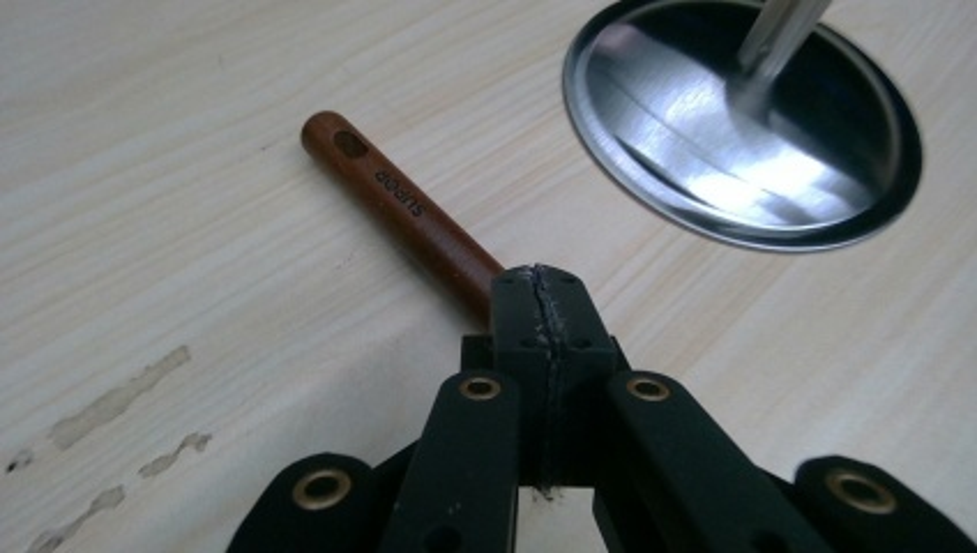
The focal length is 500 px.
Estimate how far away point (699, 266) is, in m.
0.172
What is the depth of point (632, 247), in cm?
17.4
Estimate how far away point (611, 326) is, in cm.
16.1
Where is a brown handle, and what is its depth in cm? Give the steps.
Position in the image: (397, 213)
Opposite edges: (387, 229), (423, 193)
Size in the image = √((423 − 387)² + (229 − 193)²) = 51 px
True size ≈ 1.6 cm
Depth = focal length × true size ÷ size in the image = 500 × 1.6 ÷ 51 = 15.7 cm
